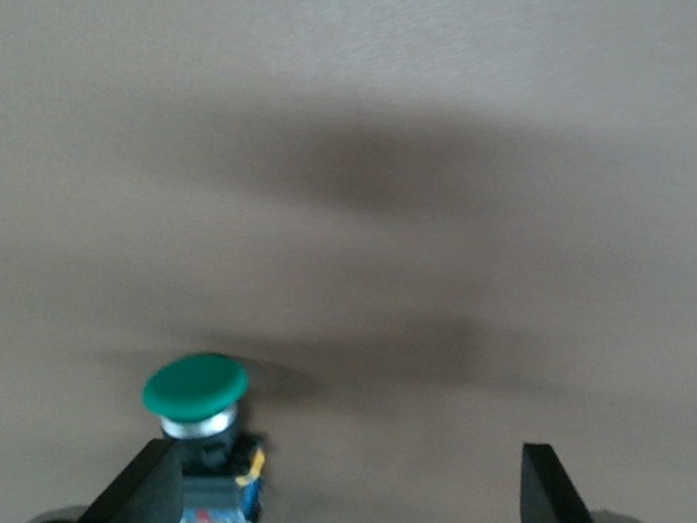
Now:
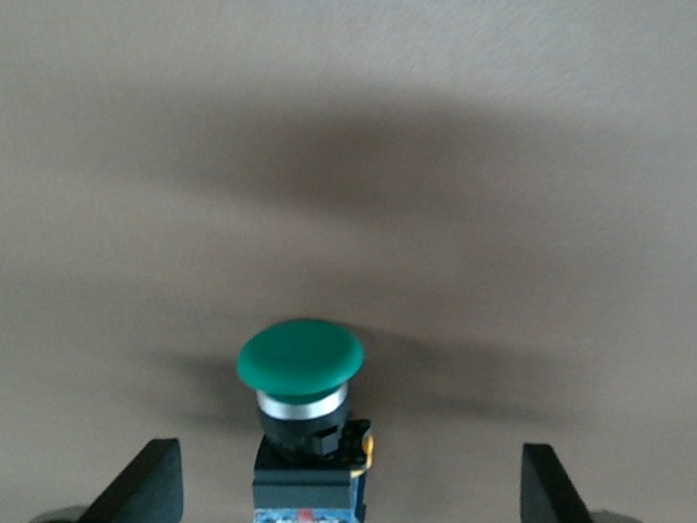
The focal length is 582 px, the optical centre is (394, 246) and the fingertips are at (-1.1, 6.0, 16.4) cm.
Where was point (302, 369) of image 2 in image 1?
[191, 396]
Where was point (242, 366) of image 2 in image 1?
[145, 395]
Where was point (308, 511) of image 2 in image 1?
[204, 513]
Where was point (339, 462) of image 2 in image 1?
[227, 472]
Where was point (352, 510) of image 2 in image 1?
[242, 512]
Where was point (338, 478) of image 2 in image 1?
[226, 485]
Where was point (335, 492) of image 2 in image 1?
[225, 496]
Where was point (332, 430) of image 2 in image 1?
[219, 446]
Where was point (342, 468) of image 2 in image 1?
[230, 476]
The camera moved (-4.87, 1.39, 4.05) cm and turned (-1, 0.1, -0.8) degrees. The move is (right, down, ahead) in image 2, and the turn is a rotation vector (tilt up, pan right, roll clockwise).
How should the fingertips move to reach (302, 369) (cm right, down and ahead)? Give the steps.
In image 1: (191, 396)
Lens distortion: small
With the camera's turn undone = (191, 396) rotated by (1, -0.1, 0.8) degrees = (189, 382)
Disparity in x = 189 - 302 = -113 px
Pixels from centre = 189 - 394 = -205 px
Depth = (focal length · move right - pixels from centre · move ahead) / disparity = (582 · (-4.87) - (-205) · 4.05) / (-113) = (-2834.34 - (-830.25)) / (-113) = -2004.09 / (-113) = 17.7 cm
Right of the camera = (x - centre x) · depth / focal length = (302 - 394) · 17.7 / 582 = -2.8 cm
Down from the camera = (y - centre y) · depth / focal length = (369 - 246) · 17.7 / 582 = 3.7 cm
Offset = (right, down, depth) - fingertips = (-2.8, 3.7, 17.7) - (-1.1, 6.0, 16.4) = (-1.7, -2.3, 1.3) cm
Would closing now pinch that exact spot? no
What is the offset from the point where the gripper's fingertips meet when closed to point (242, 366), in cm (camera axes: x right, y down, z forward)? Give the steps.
In image 1: (145, 395)
Lens distortion: small
With the camera's turn undone = (145, 395) rotated by (1, -0.1, 0.8) degrees = (143, 381)
Disparity in x = 143 - 242 = -99 px
Pixels from centre = 143 - 394 = -251 px
Depth = (focal length · move right - pixels from centre · move ahead) / disparity = (582 · (-4.87) - (-251) · 4.05) / (-99) = (-2834.34 - (-1016.55)) / (-99) = -1817.79 / (-99) = 18.4 cm
Right of the camera = (x - centre x) · depth / focal length = (242 - 394) · 18.4 / 582 = -4.8 cm
Down from the camera = (y - centre y) · depth / focal length = (366 - 246) · 18.4 / 582 = 3.8 cm
Offset = (right, down, depth) - fingertips = (-4.8, 3.8, 18.4) - (-1.1, 6.0, 16.4) = (-3.7, -2.2, 2.0) cm
Would closing now pinch that exact spot? no
